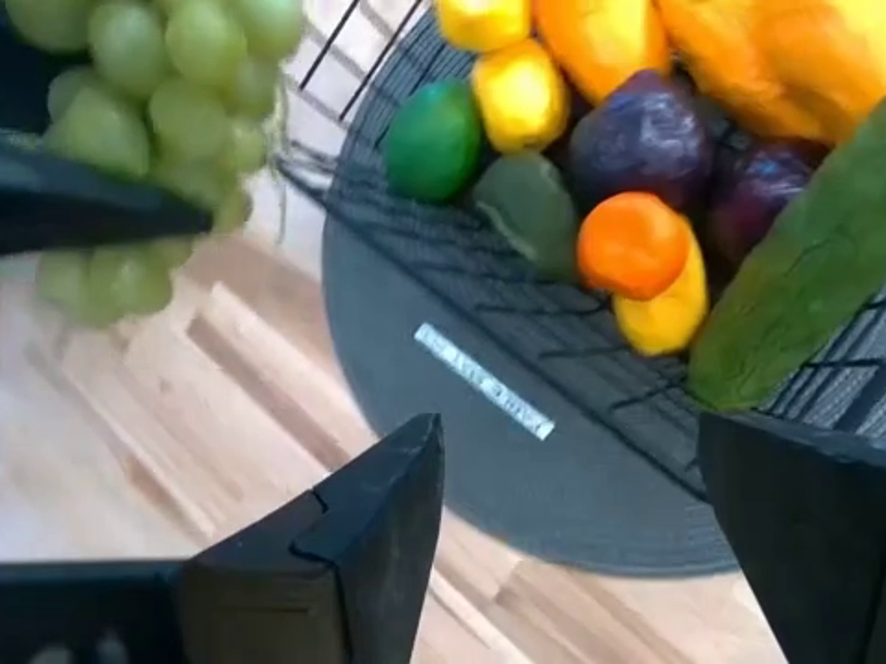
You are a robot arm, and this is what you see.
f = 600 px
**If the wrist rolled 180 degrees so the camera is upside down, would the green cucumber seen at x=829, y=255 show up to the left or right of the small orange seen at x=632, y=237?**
left

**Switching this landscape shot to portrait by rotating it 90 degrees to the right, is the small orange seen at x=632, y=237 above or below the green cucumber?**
above

